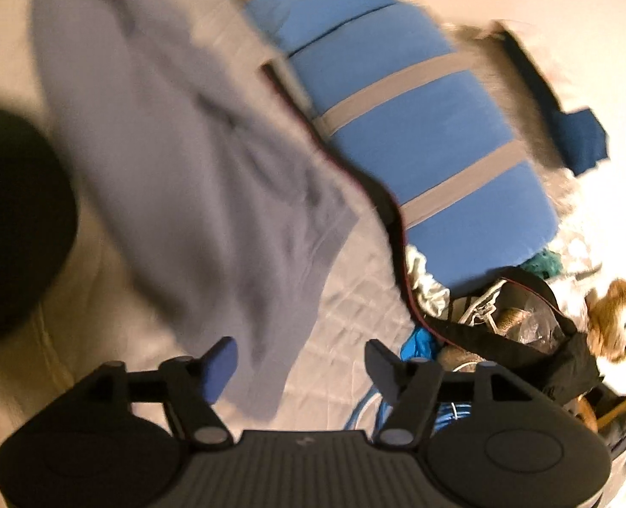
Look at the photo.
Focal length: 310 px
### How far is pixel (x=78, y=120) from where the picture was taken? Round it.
18cm.

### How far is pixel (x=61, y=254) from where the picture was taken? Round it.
15cm.

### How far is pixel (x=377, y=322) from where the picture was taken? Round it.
41cm.

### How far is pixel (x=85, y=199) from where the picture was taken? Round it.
17cm.

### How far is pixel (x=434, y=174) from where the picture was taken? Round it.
51cm.

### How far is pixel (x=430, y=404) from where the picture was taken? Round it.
7cm.

